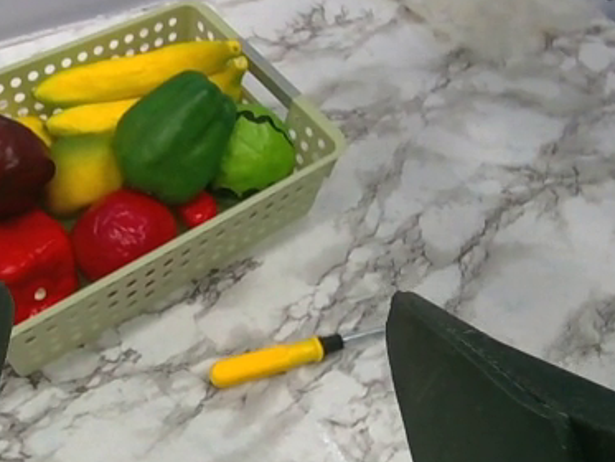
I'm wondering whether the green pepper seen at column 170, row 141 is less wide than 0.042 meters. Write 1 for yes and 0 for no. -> 0
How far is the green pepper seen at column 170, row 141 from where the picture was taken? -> 43.9 centimeters.
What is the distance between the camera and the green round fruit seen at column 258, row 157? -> About 48.2 centimeters from the camera.
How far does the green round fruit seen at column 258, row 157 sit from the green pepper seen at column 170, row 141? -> Somewhere around 7.6 centimeters.
